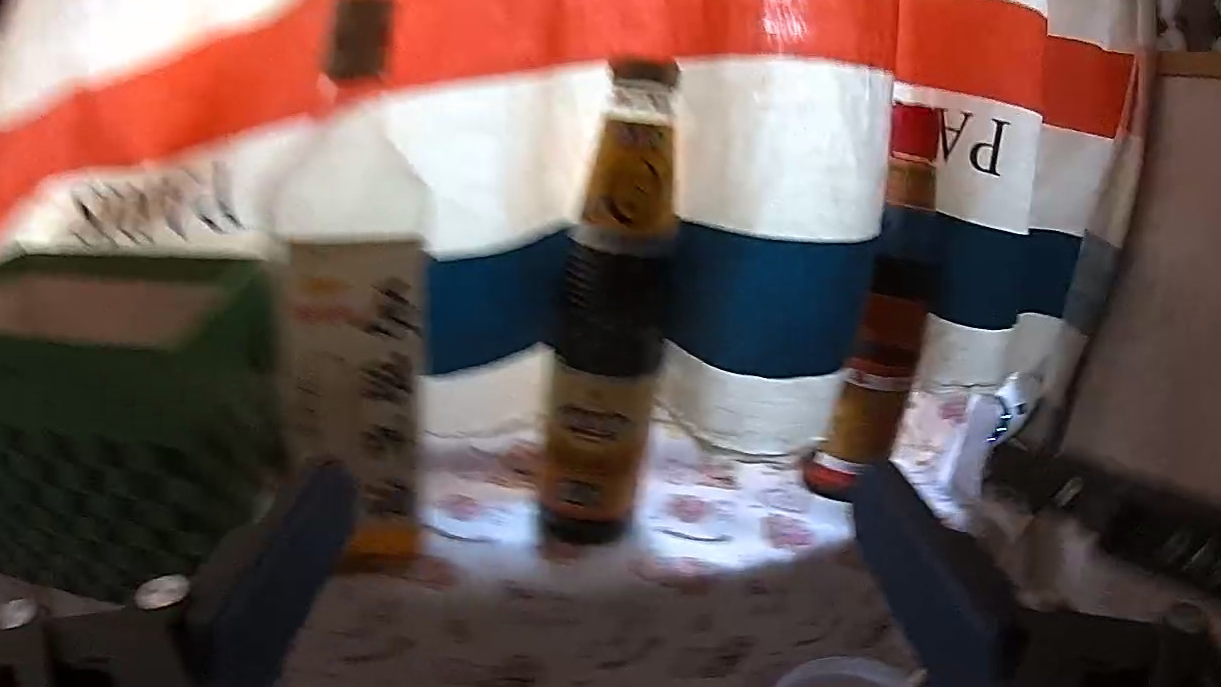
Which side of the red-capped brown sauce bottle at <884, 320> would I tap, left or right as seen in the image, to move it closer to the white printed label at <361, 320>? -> right
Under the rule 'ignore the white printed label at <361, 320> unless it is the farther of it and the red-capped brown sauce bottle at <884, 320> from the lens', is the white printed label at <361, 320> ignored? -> yes
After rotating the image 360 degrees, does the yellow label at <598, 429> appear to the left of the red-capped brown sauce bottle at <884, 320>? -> yes
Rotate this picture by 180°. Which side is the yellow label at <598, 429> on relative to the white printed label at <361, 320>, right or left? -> left
